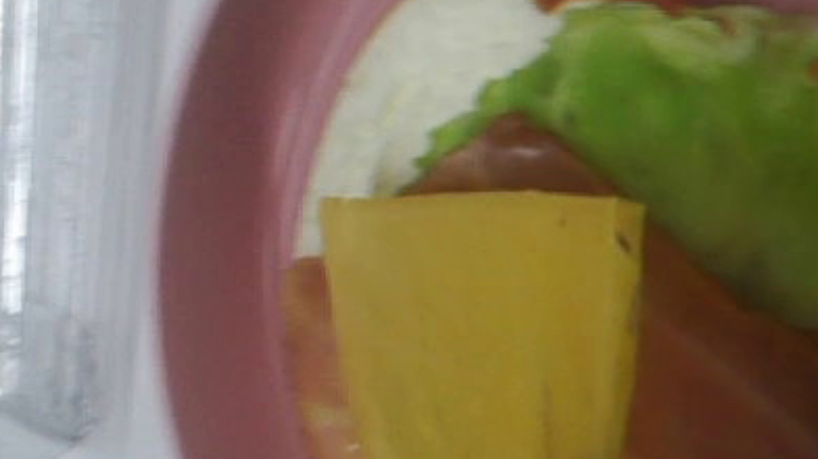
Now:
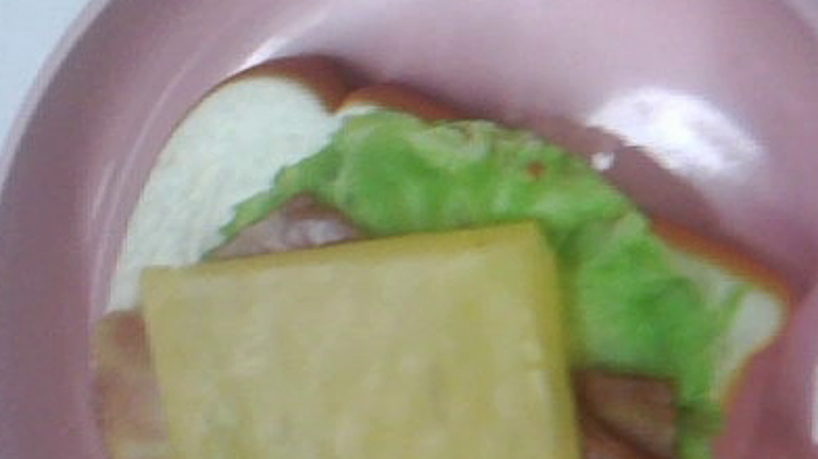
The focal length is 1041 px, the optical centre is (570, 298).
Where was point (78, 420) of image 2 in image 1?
[270, 385]
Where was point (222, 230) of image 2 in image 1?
[418, 162]
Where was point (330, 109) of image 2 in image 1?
[546, 7]
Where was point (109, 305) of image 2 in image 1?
[297, 252]
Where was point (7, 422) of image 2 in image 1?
[194, 387]
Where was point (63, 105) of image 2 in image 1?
[241, 18]
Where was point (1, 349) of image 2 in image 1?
[186, 305]
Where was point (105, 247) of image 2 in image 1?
[294, 187]
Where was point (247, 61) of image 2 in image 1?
out of view
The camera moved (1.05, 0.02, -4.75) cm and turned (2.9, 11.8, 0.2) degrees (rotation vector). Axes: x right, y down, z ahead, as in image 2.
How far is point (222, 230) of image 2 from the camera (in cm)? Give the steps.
In image 1: (418, 162)
Lens distortion: small
Corrected for the turn = (418, 162) rotated by (-2.9, -11.8, -0.2) degrees = (190, 211)
Disparity in x = 190 - 222 = -32 px
Pixels from centre = 190 - 570 = -380 px
Depth = (focal length * move right - pixels from centre * move ahead) / disparity = (1041 * 1.05 - (-380) * (-4.75)) / (-32) = (1093.05 - 1805) / (-32) = -711.95 / (-32) = 22.2 cm
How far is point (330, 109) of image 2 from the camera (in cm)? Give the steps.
In image 1: (546, 7)
Lens distortion: small
Corrected for the turn = (546, 7) rotated by (-2.9, -11.8, -0.2) degrees = (328, 57)
Disparity in y = 57 - 109 = -52 px
Pixels from centre = 57 - 298 = -241 px
Depth = (focal length * move down - pixels from centre * move ahead) / disparity = (1041 * 0.02 - (-241) * (-4.75)) / (-52) = (20.82 - 1144.75) / (-52) = -1123.93 / (-52) = 21.6 cm
